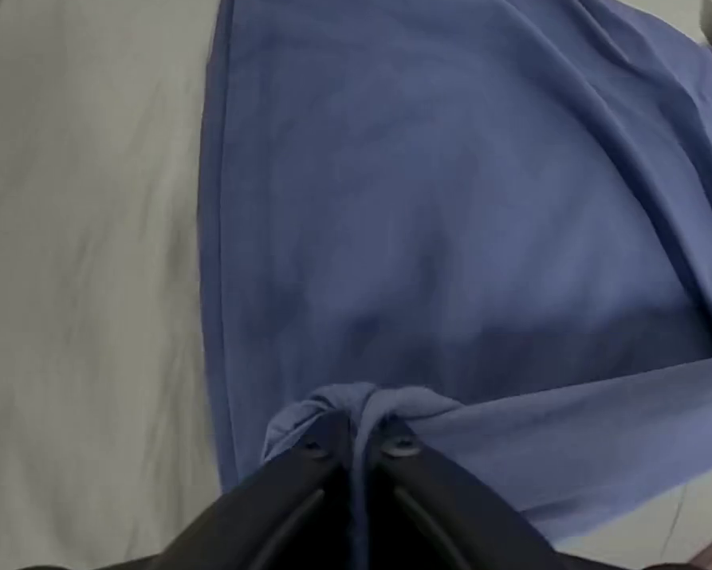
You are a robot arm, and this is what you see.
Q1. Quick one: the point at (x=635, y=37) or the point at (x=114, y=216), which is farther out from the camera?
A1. Of the two, the point at (x=114, y=216) and the point at (x=635, y=37), the farther is the point at (x=635, y=37).

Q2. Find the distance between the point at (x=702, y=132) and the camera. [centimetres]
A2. The depth of the point at (x=702, y=132) is 26.8 centimeters.

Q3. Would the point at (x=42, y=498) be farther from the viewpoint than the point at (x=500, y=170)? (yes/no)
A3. No

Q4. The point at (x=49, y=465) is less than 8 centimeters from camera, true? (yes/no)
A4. No

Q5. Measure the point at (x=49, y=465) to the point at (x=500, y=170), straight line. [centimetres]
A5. The segment joining the point at (x=49, y=465) and the point at (x=500, y=170) has a length of 24.4 centimeters.

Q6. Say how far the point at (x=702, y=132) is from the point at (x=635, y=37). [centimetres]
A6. The estimated distance from the point at (x=635, y=37) to the point at (x=702, y=132) is 9.2 centimeters.

